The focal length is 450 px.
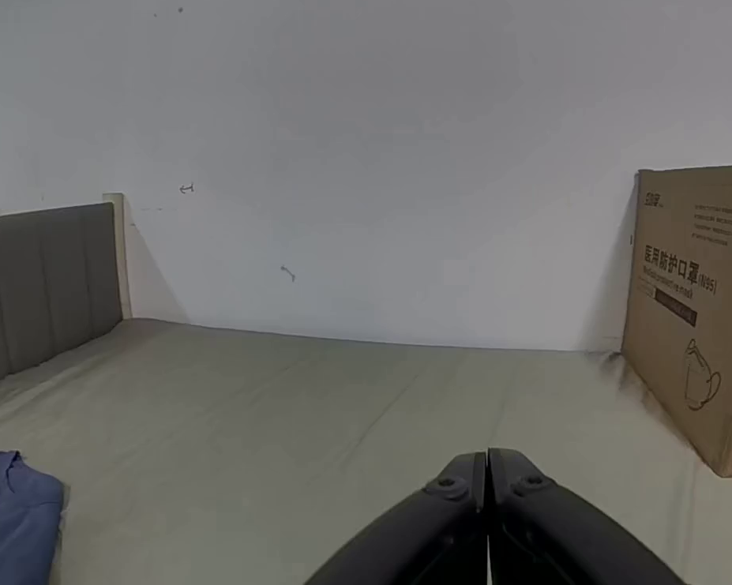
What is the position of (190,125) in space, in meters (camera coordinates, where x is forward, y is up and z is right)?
(1.232, 0.467, -0.540)

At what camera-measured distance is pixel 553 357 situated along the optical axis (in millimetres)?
1056

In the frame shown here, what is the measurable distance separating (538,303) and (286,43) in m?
0.983

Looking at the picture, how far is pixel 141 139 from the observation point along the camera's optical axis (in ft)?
4.210

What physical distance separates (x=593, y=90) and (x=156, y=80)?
4.170 feet

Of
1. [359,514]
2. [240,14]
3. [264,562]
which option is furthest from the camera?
[240,14]

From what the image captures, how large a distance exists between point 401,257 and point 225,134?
0.614 m

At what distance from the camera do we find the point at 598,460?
0.619m

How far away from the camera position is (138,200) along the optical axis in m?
1.330

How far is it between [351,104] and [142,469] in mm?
937

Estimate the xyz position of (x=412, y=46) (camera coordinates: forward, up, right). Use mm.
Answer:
(1030, 620, 90)

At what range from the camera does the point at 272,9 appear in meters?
1.096

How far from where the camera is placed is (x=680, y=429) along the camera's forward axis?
677 mm

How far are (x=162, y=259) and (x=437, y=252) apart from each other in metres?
0.854

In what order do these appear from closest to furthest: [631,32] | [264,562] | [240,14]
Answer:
[264,562] → [631,32] → [240,14]

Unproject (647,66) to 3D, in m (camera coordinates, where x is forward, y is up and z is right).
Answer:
(0.876, 0.581, 0.684)

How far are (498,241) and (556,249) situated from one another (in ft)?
0.496

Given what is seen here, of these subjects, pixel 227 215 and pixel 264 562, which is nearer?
pixel 264 562

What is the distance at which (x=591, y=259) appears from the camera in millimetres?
1044

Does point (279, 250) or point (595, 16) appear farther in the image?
point (279, 250)

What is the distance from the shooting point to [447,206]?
1.105 meters

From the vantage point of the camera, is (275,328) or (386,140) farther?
(275,328)

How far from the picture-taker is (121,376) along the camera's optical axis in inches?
37.79
